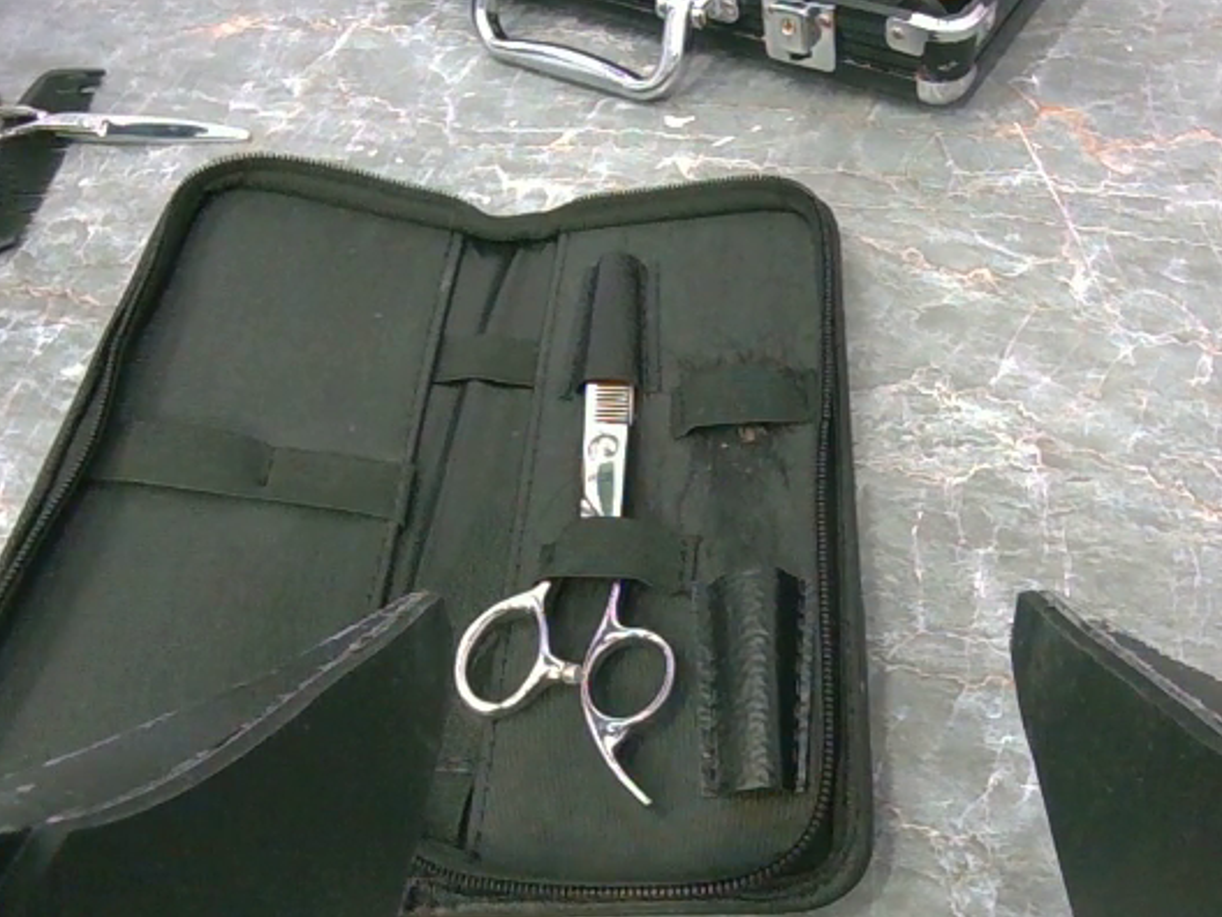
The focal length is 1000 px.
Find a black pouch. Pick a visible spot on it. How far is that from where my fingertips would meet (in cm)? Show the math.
Where the fingertips would meet: pixel (732, 614), depth ≈ 14.9 cm
Black pouch: pixel (313, 466), depth ≈ 27.2 cm
Forward = object depth − fingertip depth = 27.2 − 14.9 = 12.3 cm
Right of the fingertips ≈ -11.5 cm
Down from the fingertips ≈ -2.6 cm
Distance = √(forward² + right² + down²) = √(12.3² + (-11.5)² + (-2.6)²) = 17.0 cm
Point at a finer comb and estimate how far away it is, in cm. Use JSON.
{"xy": [12, 177], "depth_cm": 39.9}
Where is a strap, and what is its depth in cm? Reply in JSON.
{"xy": [163, 455], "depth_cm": 25.9}
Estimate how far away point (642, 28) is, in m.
0.40
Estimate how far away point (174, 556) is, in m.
0.25
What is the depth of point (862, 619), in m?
0.24
